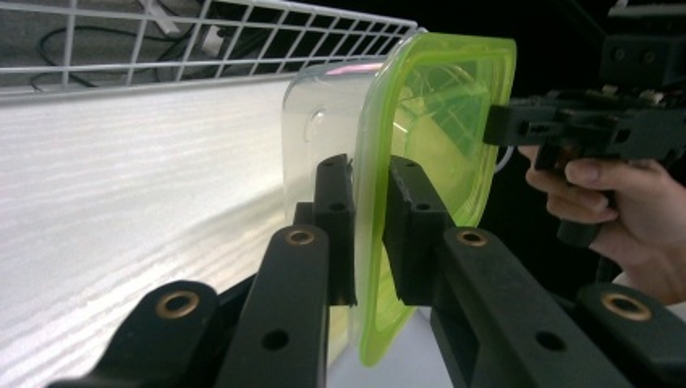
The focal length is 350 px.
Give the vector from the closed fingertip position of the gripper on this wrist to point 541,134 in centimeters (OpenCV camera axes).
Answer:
(11.1, -3.0, 9.7)

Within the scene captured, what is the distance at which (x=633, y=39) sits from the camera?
22.6cm

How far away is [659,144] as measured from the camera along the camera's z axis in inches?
8.13

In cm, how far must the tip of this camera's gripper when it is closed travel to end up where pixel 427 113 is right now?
10.7

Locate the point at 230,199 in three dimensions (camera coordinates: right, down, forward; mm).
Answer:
(-124, 6, 387)

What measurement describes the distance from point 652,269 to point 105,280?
1.406ft

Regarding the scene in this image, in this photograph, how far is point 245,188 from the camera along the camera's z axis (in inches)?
15.85

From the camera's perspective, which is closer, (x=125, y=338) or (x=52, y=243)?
(x=125, y=338)

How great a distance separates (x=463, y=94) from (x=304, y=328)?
17.7 cm

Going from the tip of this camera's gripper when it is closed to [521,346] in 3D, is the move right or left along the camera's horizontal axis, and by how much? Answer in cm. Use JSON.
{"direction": "right", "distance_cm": 2.1}

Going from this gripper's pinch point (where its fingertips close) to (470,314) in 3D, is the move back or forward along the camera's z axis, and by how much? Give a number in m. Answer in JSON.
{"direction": "back", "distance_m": 0.044}

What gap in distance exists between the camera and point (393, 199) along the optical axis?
0.10 meters

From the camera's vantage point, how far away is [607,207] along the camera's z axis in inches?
9.87

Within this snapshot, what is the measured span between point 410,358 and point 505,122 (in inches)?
12.72

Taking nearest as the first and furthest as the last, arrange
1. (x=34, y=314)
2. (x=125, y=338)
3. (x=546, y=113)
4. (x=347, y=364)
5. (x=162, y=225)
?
(x=125, y=338), (x=546, y=113), (x=34, y=314), (x=162, y=225), (x=347, y=364)

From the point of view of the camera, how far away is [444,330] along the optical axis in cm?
7.7

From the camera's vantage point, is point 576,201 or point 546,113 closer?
point 546,113

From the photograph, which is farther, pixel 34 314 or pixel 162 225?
pixel 162 225

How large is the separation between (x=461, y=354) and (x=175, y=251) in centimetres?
31.0

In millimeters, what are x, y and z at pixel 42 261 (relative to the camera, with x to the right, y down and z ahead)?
(-223, 50, 259)

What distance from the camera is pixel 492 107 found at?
203 millimetres

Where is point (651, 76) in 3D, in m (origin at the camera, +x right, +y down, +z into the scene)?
(0.195, -0.074, 0.220)

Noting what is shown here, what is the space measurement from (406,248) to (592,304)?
3.8 cm

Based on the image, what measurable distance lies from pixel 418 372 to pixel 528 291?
1.327ft

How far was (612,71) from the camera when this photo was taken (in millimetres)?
244

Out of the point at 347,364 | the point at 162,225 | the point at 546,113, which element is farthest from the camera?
the point at 347,364

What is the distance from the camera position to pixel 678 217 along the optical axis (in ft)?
0.78
